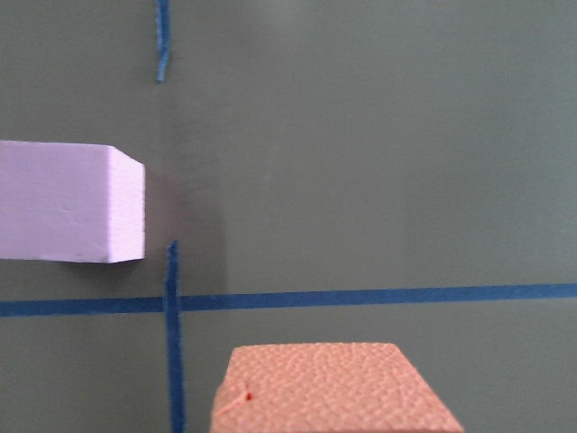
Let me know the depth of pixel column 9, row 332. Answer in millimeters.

approx. 262mm

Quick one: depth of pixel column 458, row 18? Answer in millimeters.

approx. 295mm

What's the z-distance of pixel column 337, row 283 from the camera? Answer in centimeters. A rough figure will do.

approx. 28cm

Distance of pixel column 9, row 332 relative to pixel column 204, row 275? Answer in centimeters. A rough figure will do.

approx. 13cm

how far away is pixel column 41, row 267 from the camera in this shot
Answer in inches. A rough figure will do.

approx. 10in

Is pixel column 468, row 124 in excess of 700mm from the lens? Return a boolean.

false

